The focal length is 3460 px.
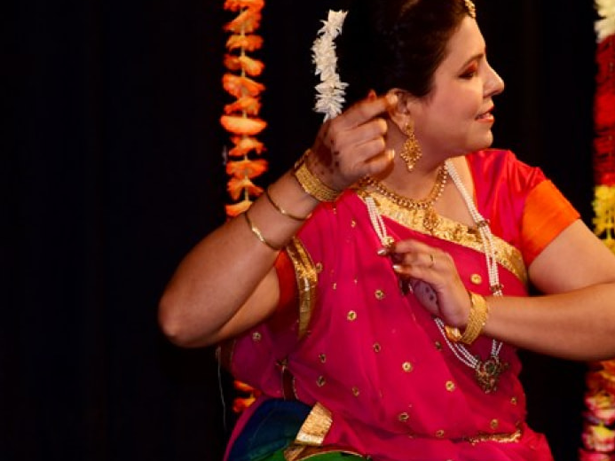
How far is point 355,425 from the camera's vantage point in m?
5.33

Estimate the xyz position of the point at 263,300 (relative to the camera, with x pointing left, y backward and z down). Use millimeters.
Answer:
(67, -5225, 106)

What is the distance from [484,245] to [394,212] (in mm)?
156

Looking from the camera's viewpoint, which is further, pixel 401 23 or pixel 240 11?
pixel 240 11

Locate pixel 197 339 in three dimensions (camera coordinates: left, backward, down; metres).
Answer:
(0.16, -5.07, 0.16)

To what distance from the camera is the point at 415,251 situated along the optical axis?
5025 mm

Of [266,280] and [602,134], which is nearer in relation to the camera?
[266,280]

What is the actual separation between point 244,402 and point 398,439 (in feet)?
11.5

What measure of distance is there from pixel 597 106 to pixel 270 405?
167 inches

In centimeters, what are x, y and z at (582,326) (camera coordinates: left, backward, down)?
(-42, -532, 15)

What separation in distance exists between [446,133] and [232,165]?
3248 millimetres

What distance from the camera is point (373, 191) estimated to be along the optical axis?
5489mm

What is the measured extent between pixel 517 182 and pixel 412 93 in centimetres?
45

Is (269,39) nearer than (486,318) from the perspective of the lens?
No

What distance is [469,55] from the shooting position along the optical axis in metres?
5.39

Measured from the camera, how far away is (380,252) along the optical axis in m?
5.35

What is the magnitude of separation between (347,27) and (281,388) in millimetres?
579

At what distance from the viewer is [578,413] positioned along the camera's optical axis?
954 cm

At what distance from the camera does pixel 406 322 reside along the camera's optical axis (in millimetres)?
5359

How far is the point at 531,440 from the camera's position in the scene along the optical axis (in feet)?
18.3

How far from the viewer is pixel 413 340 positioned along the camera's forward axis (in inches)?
210
